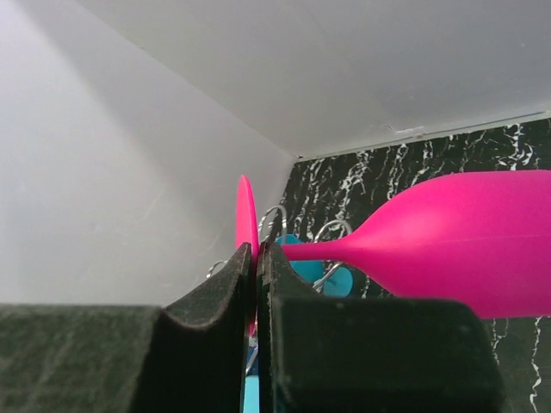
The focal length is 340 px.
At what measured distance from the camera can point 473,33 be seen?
49.5 centimetres

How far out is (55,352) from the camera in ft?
0.100

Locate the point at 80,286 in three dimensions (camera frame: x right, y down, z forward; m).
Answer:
(-0.426, 0.168, 0.731)

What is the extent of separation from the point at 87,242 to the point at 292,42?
60.0 centimetres

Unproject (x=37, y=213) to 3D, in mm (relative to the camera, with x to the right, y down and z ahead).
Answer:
(-487, 8, 684)

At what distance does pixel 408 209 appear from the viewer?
0.546 ft

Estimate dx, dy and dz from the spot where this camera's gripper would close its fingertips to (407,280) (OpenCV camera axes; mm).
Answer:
(71, 17, 11)

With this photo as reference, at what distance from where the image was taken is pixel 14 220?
0.662 metres

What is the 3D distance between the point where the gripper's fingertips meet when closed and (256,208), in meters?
0.850

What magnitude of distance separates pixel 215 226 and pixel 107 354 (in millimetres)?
903

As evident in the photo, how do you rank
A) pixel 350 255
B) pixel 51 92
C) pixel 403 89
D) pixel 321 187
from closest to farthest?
pixel 350 255, pixel 403 89, pixel 51 92, pixel 321 187

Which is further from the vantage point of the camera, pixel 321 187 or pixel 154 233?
pixel 321 187

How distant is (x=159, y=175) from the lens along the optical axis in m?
0.829

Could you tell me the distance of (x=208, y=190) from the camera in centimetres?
90.7

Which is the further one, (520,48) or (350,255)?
(520,48)

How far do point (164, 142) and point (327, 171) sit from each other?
16.67 inches

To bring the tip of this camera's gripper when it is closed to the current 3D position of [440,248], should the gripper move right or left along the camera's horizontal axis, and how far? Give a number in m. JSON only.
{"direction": "right", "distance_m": 0.082}

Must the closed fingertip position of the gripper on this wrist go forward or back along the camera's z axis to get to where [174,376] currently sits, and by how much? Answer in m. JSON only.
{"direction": "back", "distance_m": 0.107}

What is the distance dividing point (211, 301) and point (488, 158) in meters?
0.641

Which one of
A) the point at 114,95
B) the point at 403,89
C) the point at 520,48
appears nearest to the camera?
the point at 520,48

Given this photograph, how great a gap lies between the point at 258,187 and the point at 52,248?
533mm

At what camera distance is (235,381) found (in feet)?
0.266

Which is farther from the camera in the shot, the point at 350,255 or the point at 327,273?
the point at 327,273

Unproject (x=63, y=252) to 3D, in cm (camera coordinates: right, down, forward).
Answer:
(-45.1, 9.1, 71.2)

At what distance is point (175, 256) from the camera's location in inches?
33.63

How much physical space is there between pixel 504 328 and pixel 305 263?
1.007 feet

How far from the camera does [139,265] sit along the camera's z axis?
80.4 centimetres
